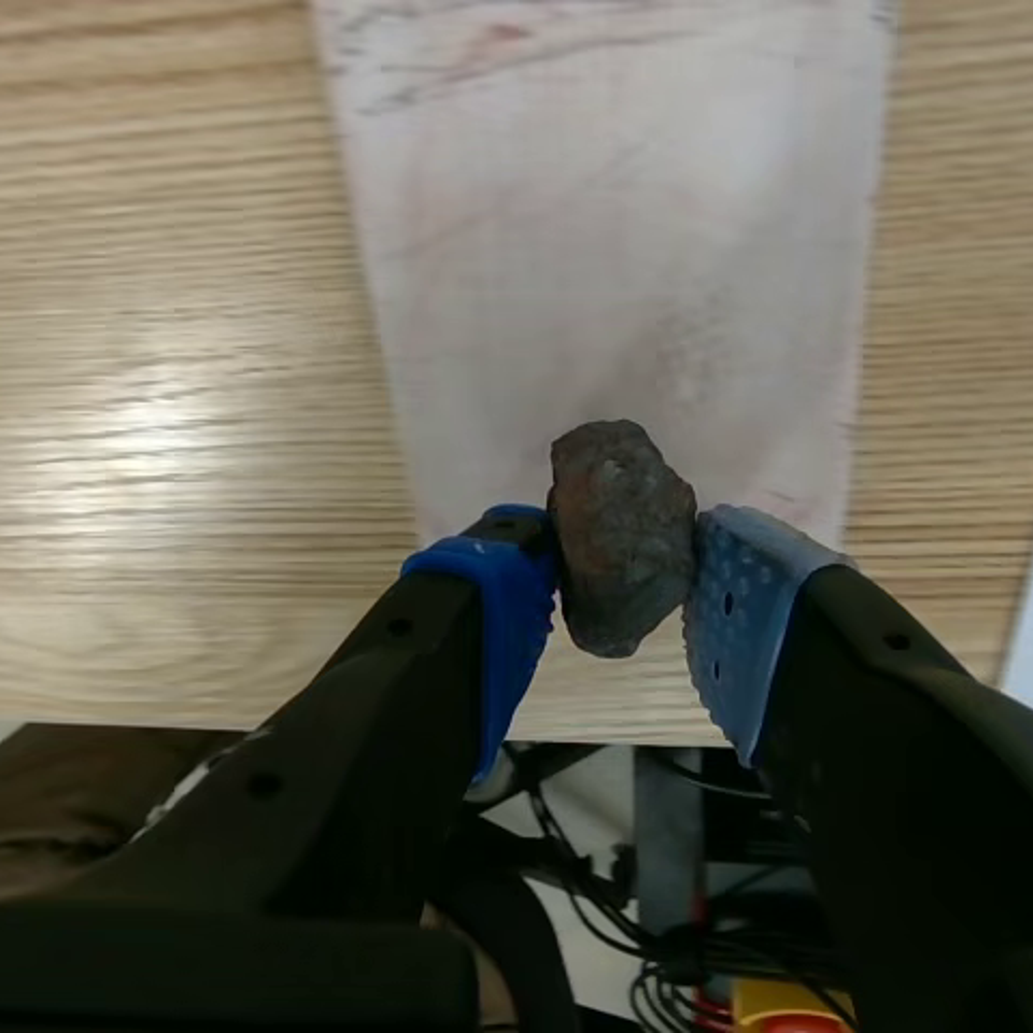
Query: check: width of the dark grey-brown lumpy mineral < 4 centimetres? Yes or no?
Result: yes
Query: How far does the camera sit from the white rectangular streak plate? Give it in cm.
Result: 10.4
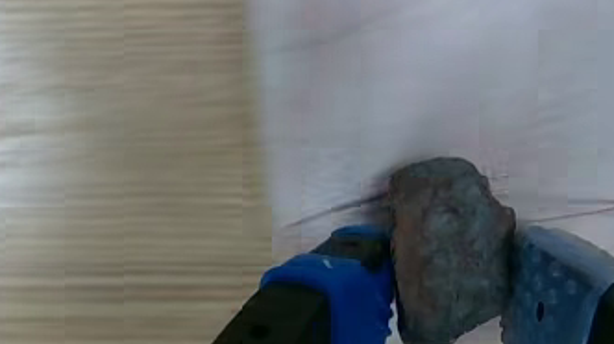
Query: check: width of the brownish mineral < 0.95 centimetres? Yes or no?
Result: no
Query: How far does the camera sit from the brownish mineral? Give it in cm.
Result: 12.9
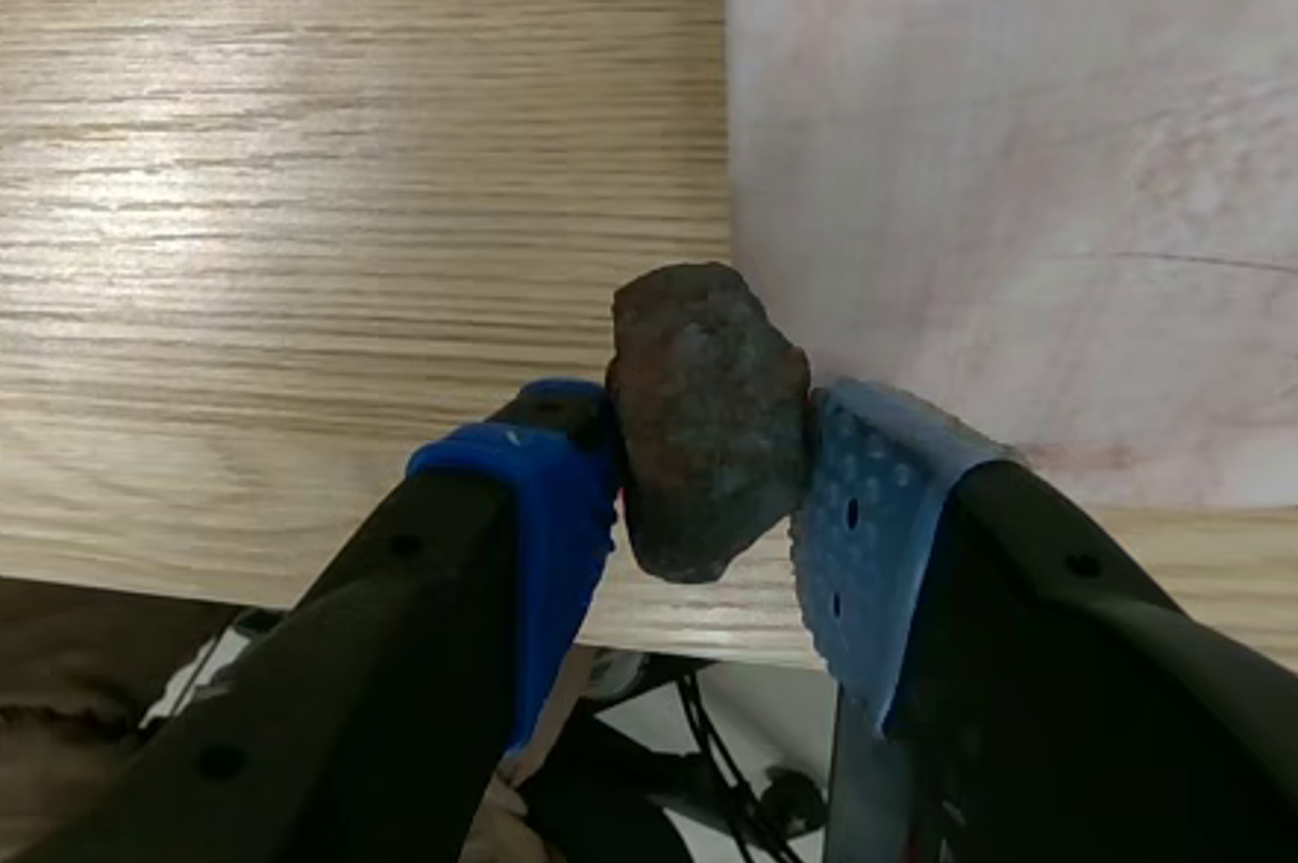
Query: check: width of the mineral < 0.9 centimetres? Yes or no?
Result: no
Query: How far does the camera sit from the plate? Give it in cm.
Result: 9.4
